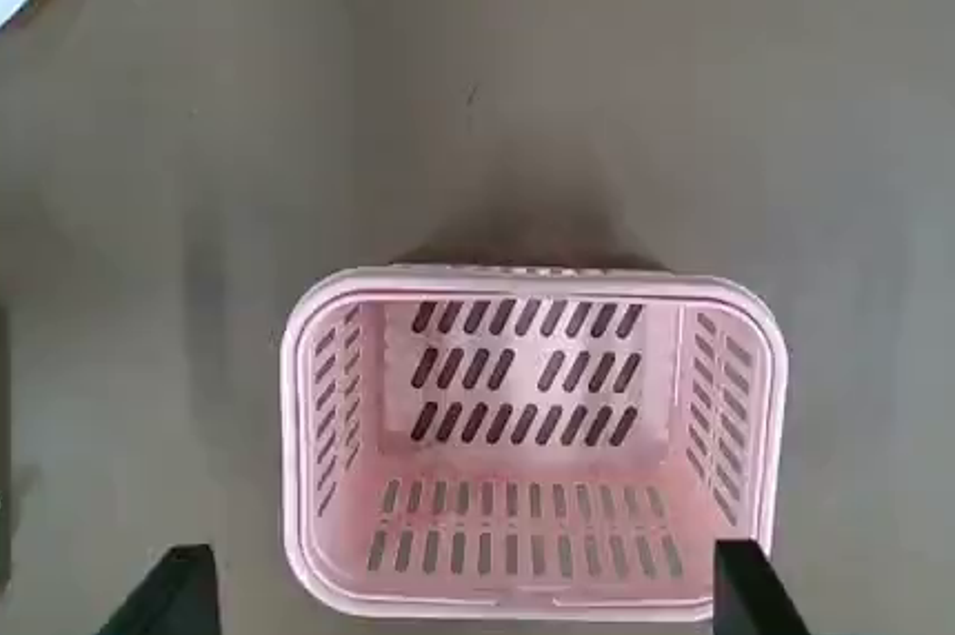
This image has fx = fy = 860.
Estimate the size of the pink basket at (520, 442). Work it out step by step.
Physical size ≈ 27.6 cm
Edge pixels: (284, 440), (779, 448)
Size in the image = √((779 - 284)² + (448 - 440)²) = 495 px
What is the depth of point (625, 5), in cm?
57.8
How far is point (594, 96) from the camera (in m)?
0.589
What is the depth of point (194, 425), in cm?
62.9
